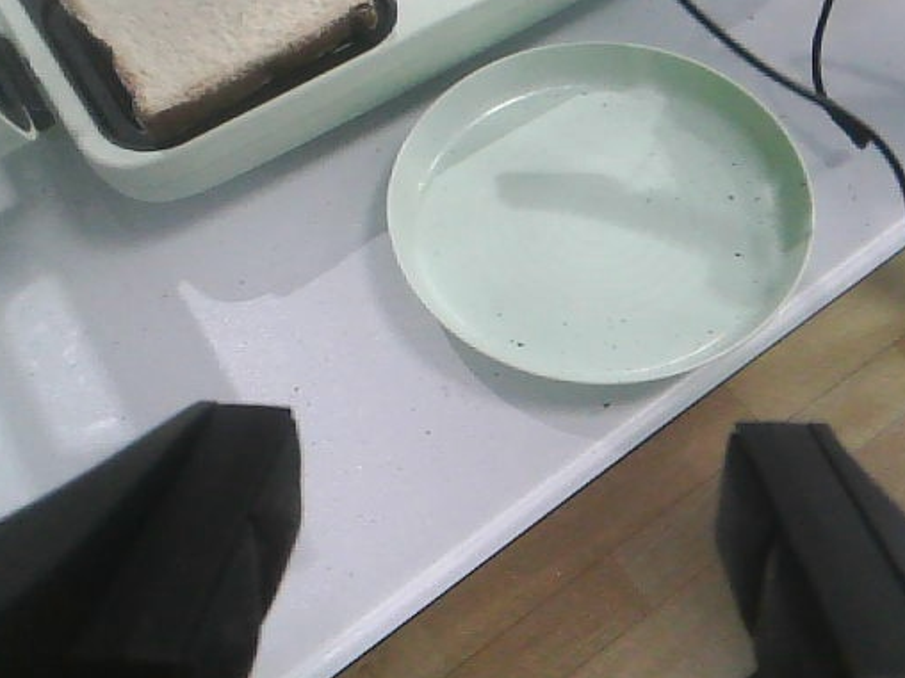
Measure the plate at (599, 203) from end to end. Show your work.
True size ≈ 18.3 cm
Edges: (389, 213), (811, 213)
Size in the image = 811 - 389 = 422 px
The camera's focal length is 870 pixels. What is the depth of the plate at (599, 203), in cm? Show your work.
Distance = focal length * true size / size in the image = 870 * 18.3 / 422 = 37.7 cm
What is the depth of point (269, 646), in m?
0.307
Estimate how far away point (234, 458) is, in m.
0.099
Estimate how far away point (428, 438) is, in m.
0.346
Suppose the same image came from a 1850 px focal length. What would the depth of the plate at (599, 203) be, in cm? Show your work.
Distance = focal length * true size / size in the image = 1850 * 18.3 / 422 = 80.2 cm
